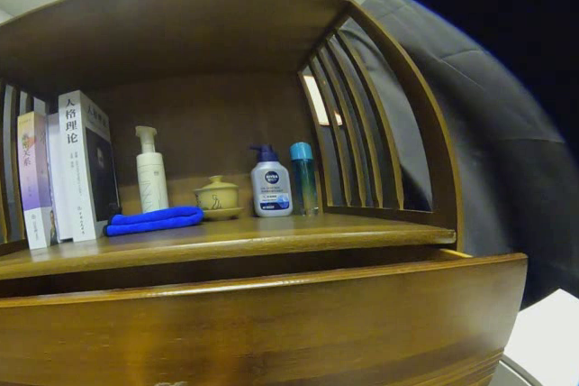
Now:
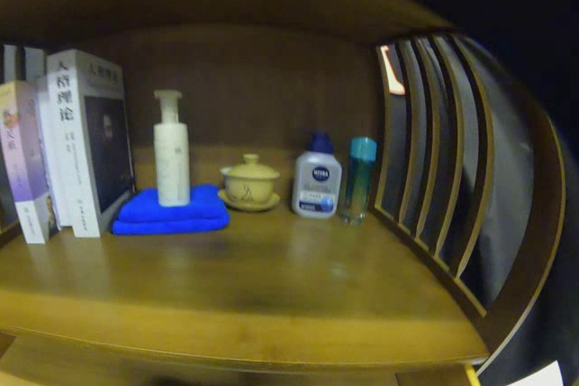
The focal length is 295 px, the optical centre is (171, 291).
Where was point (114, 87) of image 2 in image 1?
[104, 130]
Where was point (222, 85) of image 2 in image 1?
[185, 127]
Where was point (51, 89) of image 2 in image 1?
[61, 120]
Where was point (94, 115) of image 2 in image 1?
[91, 145]
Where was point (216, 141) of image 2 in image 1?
[185, 174]
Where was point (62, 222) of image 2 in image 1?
[62, 233]
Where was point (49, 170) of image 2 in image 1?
[54, 187]
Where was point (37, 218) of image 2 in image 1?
[42, 225]
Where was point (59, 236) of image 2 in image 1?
[59, 246]
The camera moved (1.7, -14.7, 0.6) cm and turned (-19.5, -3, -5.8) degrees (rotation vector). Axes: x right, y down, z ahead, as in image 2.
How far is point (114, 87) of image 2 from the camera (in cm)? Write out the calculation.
Match in image 1: (104, 130)
Lens distortion: too large to triangulate
Depth by eye: about 30.8 cm
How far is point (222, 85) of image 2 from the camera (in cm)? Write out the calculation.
Match in image 1: (185, 127)
Lens distortion: too large to triangulate
Depth by eye: about 33.1 cm
